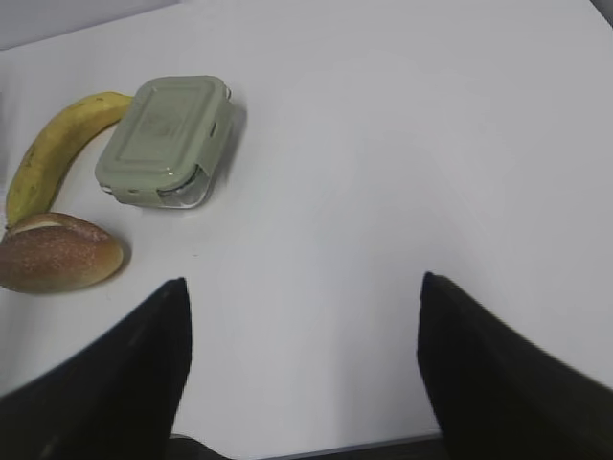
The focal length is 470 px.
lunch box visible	Yes
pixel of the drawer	No drawer in view
